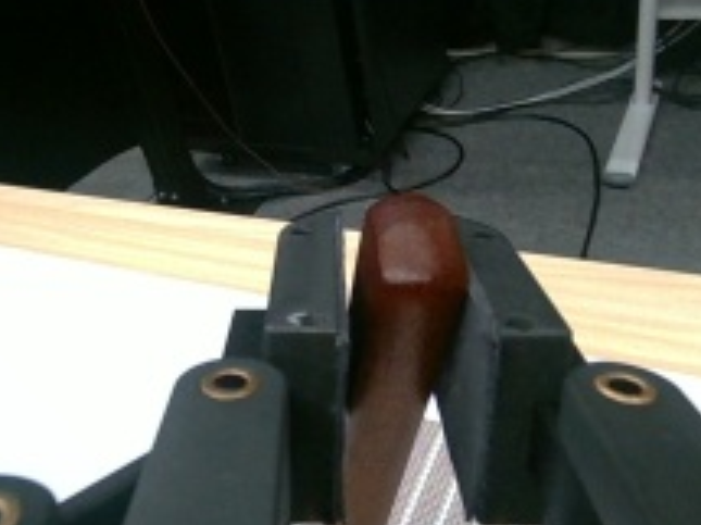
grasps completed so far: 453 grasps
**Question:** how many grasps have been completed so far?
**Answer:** 453 grasps have been completed so far.

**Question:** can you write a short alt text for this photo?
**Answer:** a black robot gripper holds a glossy reddish-brown handle above a table, with cables on the grey floor behind.

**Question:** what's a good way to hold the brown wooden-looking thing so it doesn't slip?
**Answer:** grip it firmly from both sides

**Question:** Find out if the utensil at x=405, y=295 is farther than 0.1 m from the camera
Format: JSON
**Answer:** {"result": false}

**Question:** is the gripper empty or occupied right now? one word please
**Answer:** occupied

